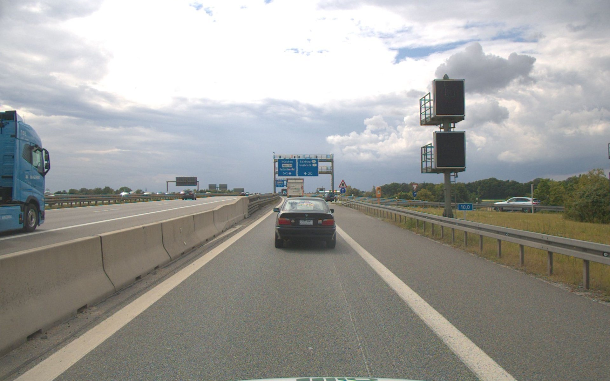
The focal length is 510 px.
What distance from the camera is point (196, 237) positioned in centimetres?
1435

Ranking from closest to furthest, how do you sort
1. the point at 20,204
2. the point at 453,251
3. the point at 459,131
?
the point at 453,251, the point at 20,204, the point at 459,131

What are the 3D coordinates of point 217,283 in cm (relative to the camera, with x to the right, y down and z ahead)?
(-154, 152, 852)

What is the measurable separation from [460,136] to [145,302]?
62.5ft

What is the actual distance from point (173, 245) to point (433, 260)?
5957mm

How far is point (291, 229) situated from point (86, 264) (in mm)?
6258

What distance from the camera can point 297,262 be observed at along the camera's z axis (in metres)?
11.1

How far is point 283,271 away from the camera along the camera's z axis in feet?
32.3

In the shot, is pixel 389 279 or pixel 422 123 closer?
pixel 389 279

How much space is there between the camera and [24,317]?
5.17m

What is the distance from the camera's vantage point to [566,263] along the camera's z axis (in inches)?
437

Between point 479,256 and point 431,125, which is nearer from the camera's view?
point 479,256

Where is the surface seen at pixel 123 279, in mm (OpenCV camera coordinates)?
(-2912, 1380, 8023)

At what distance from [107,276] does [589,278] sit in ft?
26.0

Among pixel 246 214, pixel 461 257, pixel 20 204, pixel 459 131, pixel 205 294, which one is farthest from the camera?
pixel 246 214

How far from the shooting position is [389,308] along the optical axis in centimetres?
690

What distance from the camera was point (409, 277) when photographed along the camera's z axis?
9.36 meters

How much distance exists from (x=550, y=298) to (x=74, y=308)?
258 inches

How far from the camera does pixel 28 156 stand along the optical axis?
17.2 m

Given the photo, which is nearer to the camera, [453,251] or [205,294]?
[205,294]

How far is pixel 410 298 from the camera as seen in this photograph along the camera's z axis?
746cm

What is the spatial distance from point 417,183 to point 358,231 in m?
54.5

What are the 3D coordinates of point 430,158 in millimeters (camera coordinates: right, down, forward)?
(5589, -1276, 23725)
